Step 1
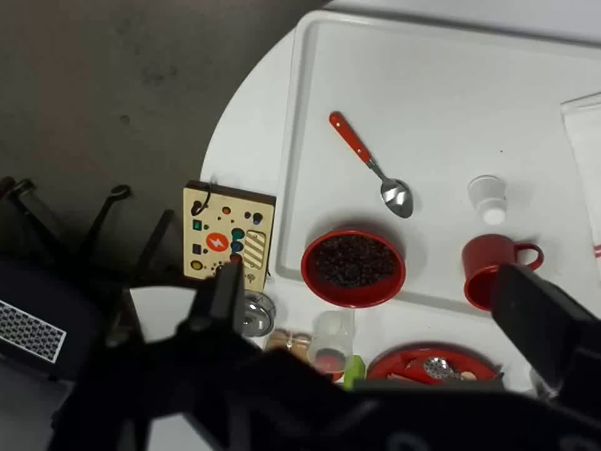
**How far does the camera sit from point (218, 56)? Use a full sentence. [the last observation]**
Measured from the camera, point (218, 56) is 151.9 centimetres away.

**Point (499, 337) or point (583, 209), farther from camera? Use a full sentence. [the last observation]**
Between point (583, 209) and point (499, 337), the one that lies farther from the camera is point (499, 337).

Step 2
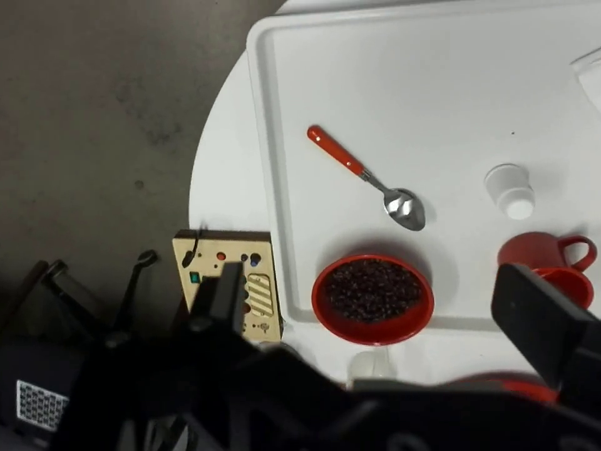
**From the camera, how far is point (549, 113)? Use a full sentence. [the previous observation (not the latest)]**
Relative to the camera, point (549, 113) sits at a depth of 60.5 centimetres.

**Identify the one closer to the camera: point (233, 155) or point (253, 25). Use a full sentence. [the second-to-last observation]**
Looking at point (233, 155) and point (253, 25), what sits nearer the lens is point (233, 155).

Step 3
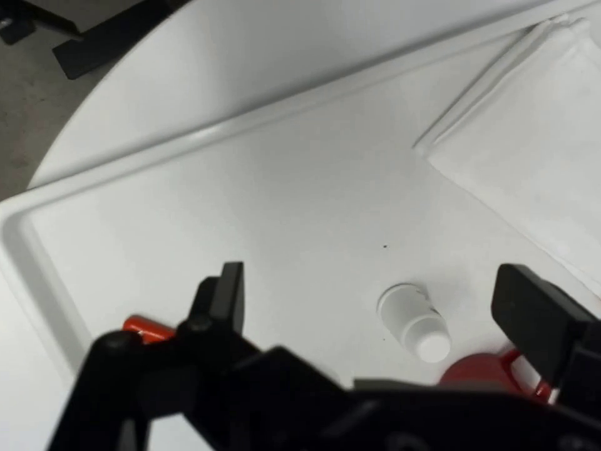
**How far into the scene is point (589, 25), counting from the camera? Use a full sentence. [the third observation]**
The estimated depth of point (589, 25) from the camera is 37.2 centimetres.

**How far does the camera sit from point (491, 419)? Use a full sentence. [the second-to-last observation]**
The z-distance from the camera to point (491, 419) is 9.1 centimetres.

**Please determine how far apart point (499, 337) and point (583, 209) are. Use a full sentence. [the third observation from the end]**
As the crow flies, point (499, 337) to point (583, 209) is 30.1 centimetres.

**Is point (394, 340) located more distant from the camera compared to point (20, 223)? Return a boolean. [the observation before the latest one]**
false

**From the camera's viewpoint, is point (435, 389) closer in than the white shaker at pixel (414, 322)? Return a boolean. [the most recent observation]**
true

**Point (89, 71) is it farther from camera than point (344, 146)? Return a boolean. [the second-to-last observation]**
true

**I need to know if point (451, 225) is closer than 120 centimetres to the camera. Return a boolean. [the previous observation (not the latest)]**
true

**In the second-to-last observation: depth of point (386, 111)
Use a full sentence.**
The image puts point (386, 111) at a depth of 57.0 centimetres.

